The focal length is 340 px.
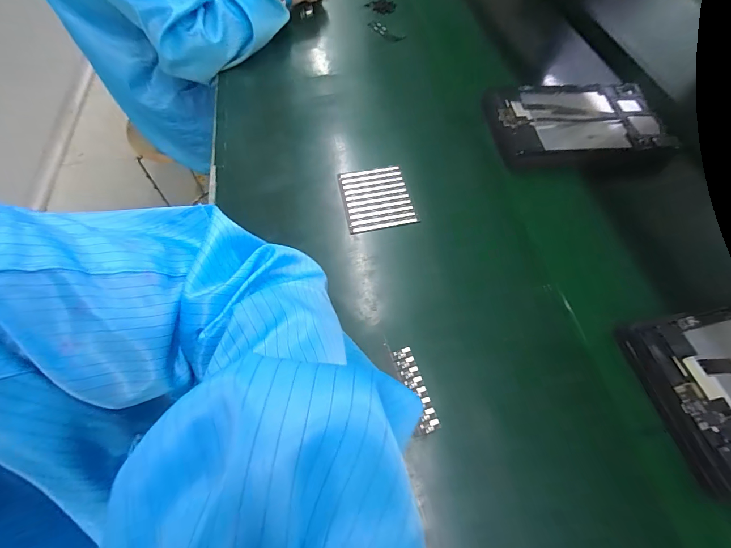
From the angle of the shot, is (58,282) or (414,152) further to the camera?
(414,152)

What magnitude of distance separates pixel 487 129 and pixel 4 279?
520 millimetres

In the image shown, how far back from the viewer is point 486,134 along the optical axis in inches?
19.14

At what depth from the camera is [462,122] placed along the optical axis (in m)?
0.514

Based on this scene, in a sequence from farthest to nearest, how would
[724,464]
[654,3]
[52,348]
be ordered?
[654,3]
[724,464]
[52,348]

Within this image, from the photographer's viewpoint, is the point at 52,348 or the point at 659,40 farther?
the point at 659,40

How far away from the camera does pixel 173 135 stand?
2.522 ft

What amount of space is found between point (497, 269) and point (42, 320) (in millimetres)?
482

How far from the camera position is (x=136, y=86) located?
65.9 cm

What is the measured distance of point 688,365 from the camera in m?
0.320

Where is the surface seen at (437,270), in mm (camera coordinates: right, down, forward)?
(111, -5, 516)

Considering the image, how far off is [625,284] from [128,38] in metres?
0.902

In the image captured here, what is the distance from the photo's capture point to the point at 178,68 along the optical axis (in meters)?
0.547

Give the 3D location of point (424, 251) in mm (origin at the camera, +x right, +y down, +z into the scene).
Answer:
(91, -34, 512)

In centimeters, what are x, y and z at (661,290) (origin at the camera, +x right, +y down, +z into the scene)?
(38.1, 2.1, 43.6)

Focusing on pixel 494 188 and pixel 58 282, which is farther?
pixel 494 188

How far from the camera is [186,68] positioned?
0.548 metres

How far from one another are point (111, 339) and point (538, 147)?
1.662ft

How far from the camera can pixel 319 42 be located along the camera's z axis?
0.622 meters

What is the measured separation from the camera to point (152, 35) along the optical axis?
0.513m

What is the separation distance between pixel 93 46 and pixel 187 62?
0.252 m

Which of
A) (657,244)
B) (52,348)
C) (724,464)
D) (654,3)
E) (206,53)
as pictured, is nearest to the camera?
(52,348)

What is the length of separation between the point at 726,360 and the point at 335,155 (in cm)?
47.9
